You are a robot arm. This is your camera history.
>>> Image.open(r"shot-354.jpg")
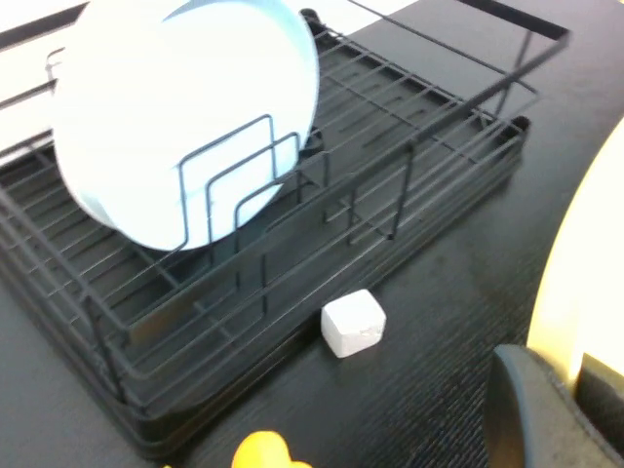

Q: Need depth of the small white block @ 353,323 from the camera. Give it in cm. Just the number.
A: 41.0
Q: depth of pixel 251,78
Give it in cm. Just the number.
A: 42.0
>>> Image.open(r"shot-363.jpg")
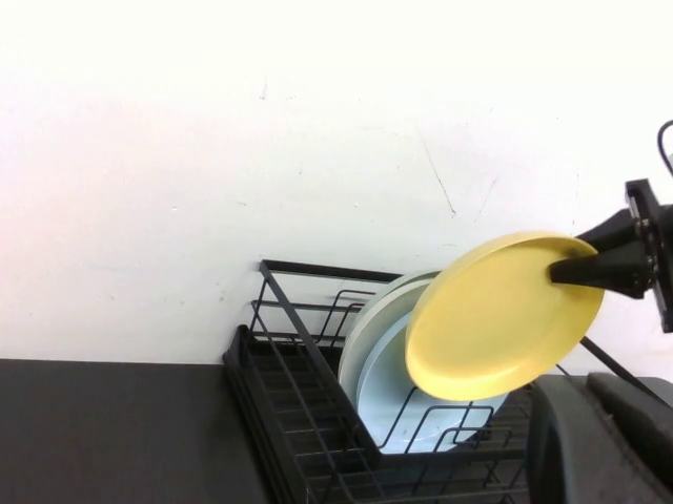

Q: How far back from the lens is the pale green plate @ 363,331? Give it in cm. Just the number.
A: 61.9
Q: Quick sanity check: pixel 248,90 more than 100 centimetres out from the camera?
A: Nope.
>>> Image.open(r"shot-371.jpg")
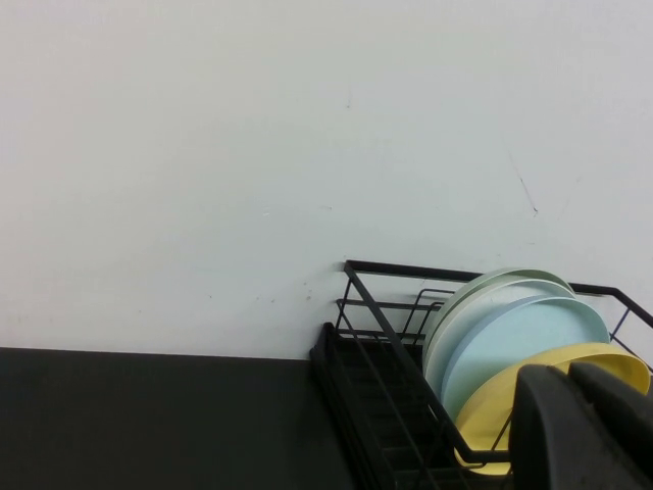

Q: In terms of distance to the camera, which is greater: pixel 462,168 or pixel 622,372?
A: pixel 462,168
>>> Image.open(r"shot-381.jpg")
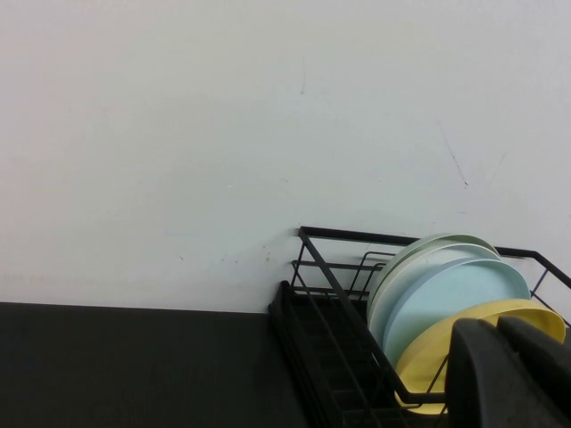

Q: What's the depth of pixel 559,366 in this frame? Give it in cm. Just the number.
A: 8.9
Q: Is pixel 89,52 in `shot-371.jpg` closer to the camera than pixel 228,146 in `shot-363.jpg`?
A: Yep.
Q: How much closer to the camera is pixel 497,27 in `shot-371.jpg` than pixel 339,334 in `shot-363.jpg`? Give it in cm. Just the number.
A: 18.4
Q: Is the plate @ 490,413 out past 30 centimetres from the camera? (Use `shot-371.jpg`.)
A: Yep.
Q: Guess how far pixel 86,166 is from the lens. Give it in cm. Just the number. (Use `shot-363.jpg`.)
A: 57.5
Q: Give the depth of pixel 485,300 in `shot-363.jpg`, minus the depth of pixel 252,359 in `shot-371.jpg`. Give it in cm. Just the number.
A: -14.8
